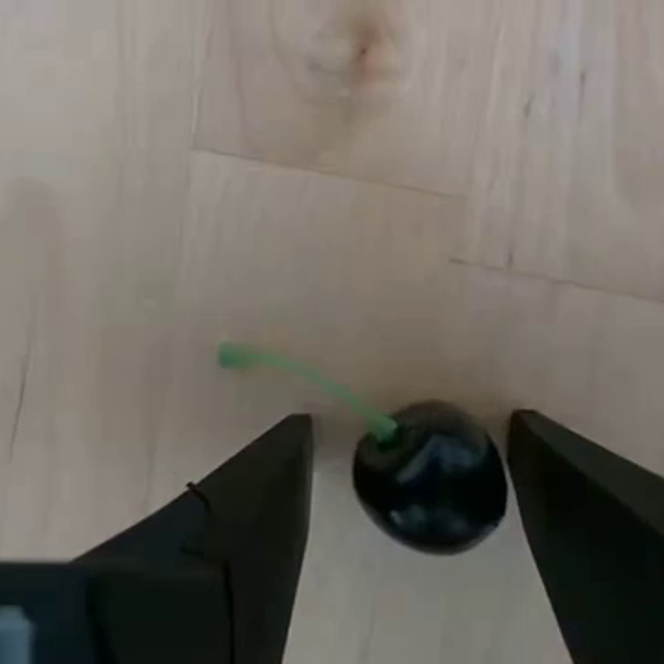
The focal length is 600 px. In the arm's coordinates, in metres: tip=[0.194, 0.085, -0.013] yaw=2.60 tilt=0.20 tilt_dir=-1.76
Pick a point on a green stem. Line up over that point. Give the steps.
Green stem: at (342, 393)
Going straight down, the gripper lands at: (411, 436)
Offset right in the picture ~ -0.012 m
Offset up in the picture ~ 0.009 m
Picture right, in the arm's axes = (cos(yaw), sin(yaw)) = (cos(2.60), sin(2.60)) = (-0.857, 0.516)
Picture up, in the arm's axes = (-sin(yaw), cos(yaw)) = (-0.516, -0.857)
Move = offset right * picture right + offset up * picture up = -0.012 * (-0.857, 0.516) + 0.009 * (-0.516, -0.857) = (0.006, -0.014) m
Goal = tip + move = (0.194, 0.085) + (0.006, -0.014) = (0.200, 0.071) m
Length of the move = sqrt(0.006**2 + (-0.014)**2) = 0.015 m
Lined up before moving (within 0.02 m)? 0.015 < 0.02, so yes
